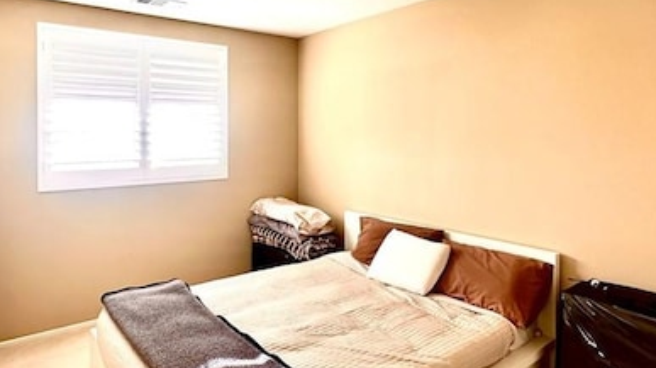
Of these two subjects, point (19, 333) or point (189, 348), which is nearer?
point (189, 348)

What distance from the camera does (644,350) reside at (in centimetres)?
217

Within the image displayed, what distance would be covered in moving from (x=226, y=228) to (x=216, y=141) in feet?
2.69

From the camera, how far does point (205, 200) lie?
12.6 ft

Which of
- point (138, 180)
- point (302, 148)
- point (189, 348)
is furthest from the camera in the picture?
point (302, 148)

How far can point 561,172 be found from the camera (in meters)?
2.65

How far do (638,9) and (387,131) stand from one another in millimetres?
1761

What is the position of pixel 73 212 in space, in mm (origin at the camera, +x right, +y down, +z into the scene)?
(-1959, 216, 3113)

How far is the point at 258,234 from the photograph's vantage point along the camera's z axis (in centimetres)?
402

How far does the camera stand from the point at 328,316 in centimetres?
247

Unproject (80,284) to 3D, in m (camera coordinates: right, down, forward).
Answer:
(-1.93, 0.76, 3.21)

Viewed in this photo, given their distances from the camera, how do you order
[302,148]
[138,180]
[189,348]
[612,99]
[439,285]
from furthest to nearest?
[302,148]
[138,180]
[439,285]
[612,99]
[189,348]

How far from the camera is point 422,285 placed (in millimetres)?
2843

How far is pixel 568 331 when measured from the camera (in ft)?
8.06

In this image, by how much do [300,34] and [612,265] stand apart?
3115 millimetres

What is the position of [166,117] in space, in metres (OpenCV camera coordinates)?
(-1.42, -0.58, 3.54)

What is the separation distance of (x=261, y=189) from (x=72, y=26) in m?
2.19

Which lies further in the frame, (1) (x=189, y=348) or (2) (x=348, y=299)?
(2) (x=348, y=299)

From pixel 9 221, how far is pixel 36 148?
54 cm

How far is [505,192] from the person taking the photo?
290 cm

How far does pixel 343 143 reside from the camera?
3.99 m

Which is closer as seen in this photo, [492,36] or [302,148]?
[492,36]

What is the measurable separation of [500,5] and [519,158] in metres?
0.99
